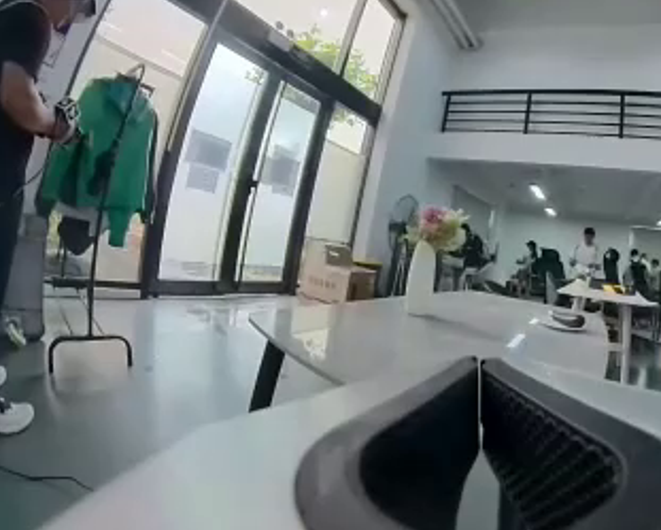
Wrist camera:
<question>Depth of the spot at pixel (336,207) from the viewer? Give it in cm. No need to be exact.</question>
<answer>approx. 410 centimetres</answer>
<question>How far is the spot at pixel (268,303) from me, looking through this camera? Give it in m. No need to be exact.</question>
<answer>approx. 3.54 metres</answer>
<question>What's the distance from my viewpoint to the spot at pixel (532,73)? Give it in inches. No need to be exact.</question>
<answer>approx. 142 inches</answer>
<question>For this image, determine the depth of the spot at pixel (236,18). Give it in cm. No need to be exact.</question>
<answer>approx. 260 centimetres</answer>
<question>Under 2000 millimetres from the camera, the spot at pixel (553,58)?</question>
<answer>no</answer>
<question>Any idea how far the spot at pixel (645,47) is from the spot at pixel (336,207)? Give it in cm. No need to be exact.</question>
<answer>approx. 502 centimetres</answer>
